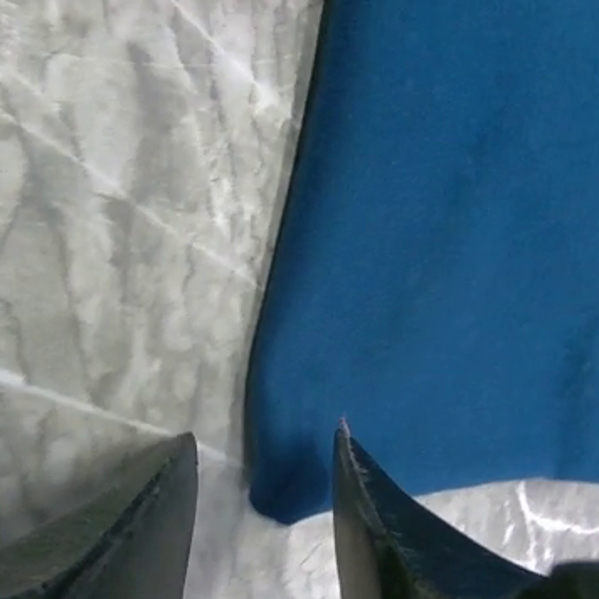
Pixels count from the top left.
the navy cloth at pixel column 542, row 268 ahead of fingertips along the gripper's pointing direction (meters):
0.064
fingertip-to-navy cloth lateral offset (meters; positive means right):
0.080
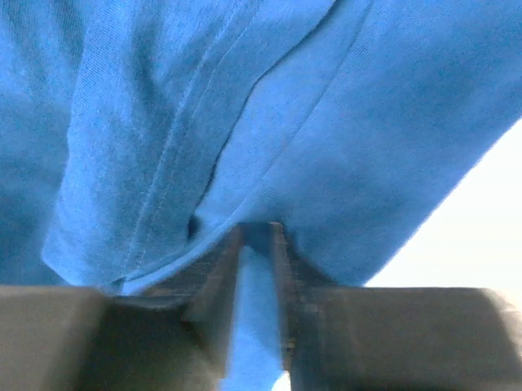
the navy cloth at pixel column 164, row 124 ahead of fingertips along the gripper's pointing direction (meters):
0.010
fingertip-to-navy cloth lateral offset (meters; positive means right):
-0.032
